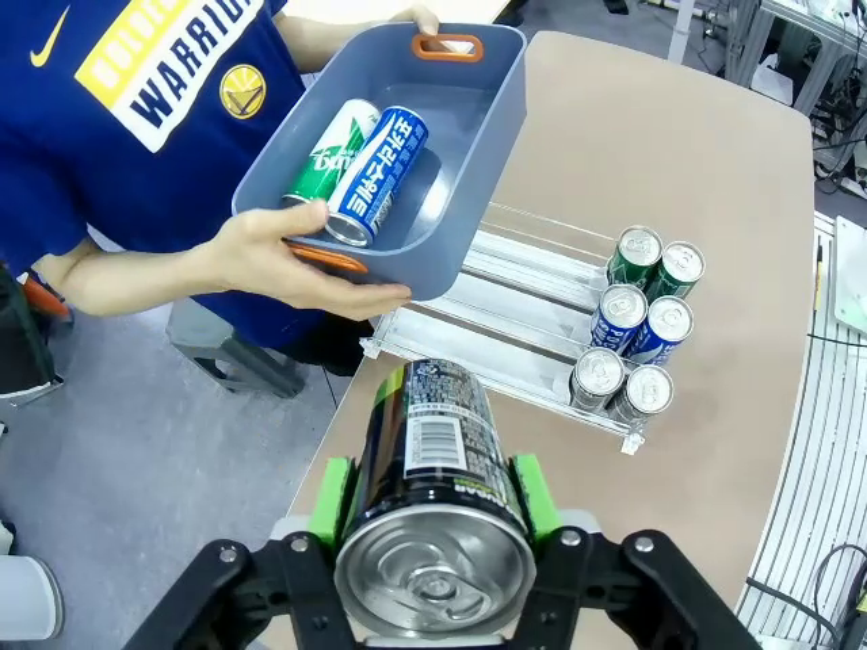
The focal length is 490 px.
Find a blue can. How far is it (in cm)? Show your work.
Pixel: (382, 168)
Endpoints: (351, 162), (399, 188)
Apparent size = √((399 - 351)² + (188 - 162)²) = 55 px
True size ≈ 5.1 cm
Distance from the camera = focal length × true size / apparent size = 490 × 5.1 / 55 = 45.4 cm
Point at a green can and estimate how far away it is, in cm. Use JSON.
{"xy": [328, 152], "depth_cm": 44.9}
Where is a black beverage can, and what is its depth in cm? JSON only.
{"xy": [434, 448], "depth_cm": 12.5}
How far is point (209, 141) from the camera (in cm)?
46.4
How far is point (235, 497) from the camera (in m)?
1.49
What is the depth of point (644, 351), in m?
0.53
